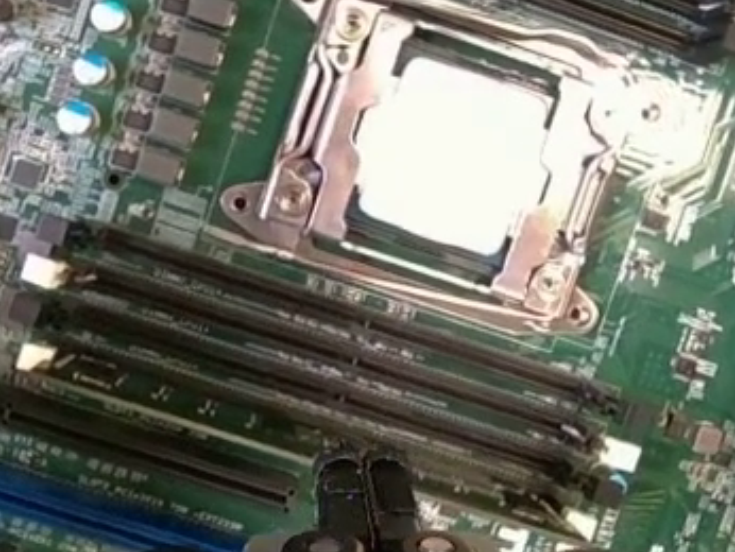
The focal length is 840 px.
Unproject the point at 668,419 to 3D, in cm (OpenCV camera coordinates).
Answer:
(7.9, 3.8, 23.0)

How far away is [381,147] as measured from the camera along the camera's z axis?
0.685 ft

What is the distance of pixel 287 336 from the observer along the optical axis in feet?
0.698

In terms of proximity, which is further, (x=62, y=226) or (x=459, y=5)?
(x=459, y=5)

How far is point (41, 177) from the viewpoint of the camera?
0.673 feet

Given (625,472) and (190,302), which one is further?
(625,472)

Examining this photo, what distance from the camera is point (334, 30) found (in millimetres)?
206

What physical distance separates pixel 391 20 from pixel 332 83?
2.1 centimetres

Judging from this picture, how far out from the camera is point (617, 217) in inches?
8.81

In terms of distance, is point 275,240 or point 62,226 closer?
point 62,226

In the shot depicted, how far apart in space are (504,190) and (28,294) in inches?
4.69

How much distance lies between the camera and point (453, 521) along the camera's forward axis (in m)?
0.227

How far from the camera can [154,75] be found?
0.673ft

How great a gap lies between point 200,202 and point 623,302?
114 mm

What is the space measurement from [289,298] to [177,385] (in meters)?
0.036

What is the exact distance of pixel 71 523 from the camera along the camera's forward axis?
8.09 inches

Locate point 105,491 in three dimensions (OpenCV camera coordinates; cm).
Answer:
(-6.9, 5.6, 21.6)

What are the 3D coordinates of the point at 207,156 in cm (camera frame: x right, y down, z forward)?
(-4.1, -3.1, 20.9)

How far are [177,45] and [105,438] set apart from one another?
0.099 meters

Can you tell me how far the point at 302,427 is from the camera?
21.8 cm
